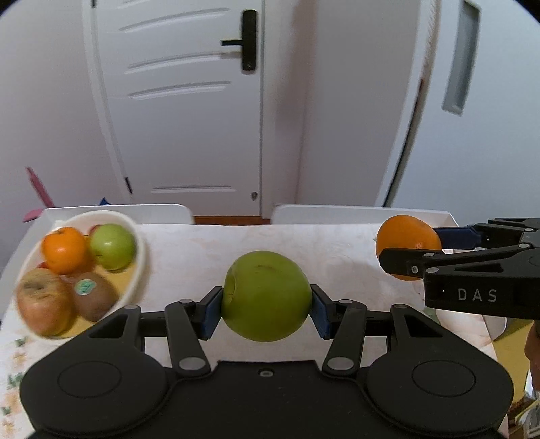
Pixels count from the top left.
(1) If the round green apple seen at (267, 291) stays put and the large orange seen at (400, 230) is nudged so they separate, which way is the large orange seen at (400, 230) nudged, right or left, as the camera sees it?
Solution: Right
(2) Going left to right through the image, is the large orange seen at (400, 230) the first of the large orange seen at (400, 230) and the round green apple you would count?
Solution: No
(3) Pushing it away from the image centre, which direction does the white bowl seen at (83, 221) go: right or left?
Solution: Left
(4) Suppose a half-photo thumbnail must exclude the part of the white bowl seen at (83, 221). Which half, right or left, should it show?
Solution: Right
